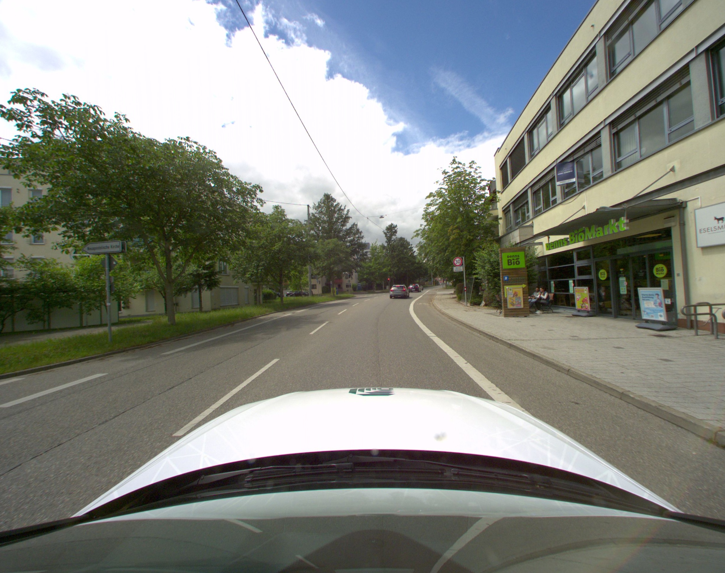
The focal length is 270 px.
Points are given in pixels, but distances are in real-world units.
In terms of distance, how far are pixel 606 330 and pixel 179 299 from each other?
3049cm

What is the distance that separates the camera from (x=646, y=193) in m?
7.02

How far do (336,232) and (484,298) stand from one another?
52.6 m

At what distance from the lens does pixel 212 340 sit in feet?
28.9

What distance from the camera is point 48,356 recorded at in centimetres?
671

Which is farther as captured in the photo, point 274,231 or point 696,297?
point 274,231

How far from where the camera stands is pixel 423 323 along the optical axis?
10.8 metres

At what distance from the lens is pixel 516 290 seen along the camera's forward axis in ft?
38.0

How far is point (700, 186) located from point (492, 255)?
8.51 metres

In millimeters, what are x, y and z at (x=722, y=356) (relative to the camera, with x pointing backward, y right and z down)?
(-4978, 6520, 1305)

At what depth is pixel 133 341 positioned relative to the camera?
8.60 metres

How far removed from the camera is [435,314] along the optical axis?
47.2ft

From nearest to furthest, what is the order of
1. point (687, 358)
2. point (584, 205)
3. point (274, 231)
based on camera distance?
point (687, 358) < point (584, 205) < point (274, 231)

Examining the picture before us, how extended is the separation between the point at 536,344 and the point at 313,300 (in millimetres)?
23243

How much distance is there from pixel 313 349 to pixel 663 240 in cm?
1123

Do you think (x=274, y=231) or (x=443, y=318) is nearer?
(x=443, y=318)

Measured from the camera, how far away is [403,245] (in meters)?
71.0

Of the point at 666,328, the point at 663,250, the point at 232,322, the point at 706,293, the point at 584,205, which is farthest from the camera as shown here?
the point at 232,322

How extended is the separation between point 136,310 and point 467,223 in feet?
97.3

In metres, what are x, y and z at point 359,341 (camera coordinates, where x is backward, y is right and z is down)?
(-7.43, -0.22, 1.54)

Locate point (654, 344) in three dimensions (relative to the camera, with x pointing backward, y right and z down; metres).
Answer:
(-6.13, 6.49, 1.33)

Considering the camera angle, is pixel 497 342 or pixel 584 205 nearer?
pixel 497 342

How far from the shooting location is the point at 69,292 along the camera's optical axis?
45.7 feet
